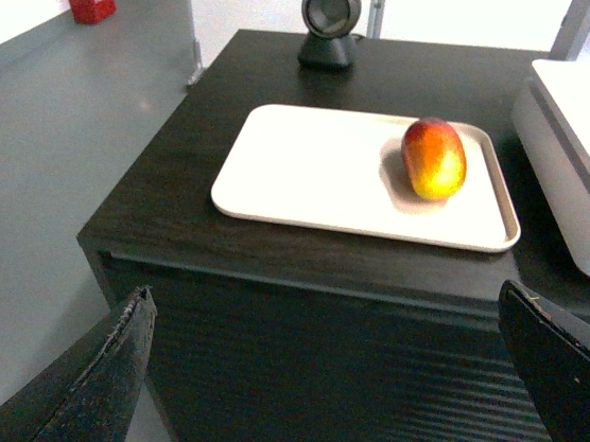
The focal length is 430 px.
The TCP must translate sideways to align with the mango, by 142 mm right.
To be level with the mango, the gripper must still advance 312 mm.
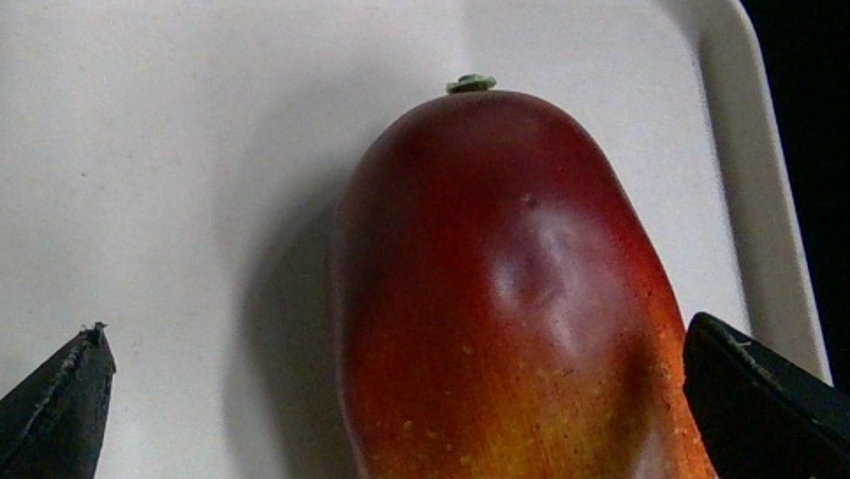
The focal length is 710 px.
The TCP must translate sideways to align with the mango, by 20 mm right.
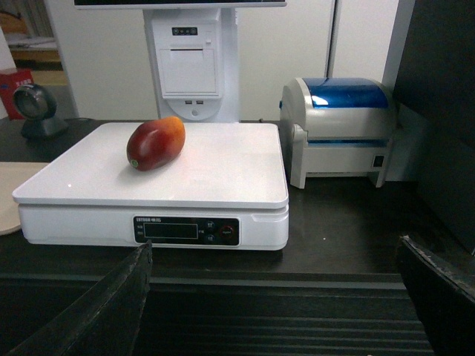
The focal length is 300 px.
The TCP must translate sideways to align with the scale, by 54 mm left.
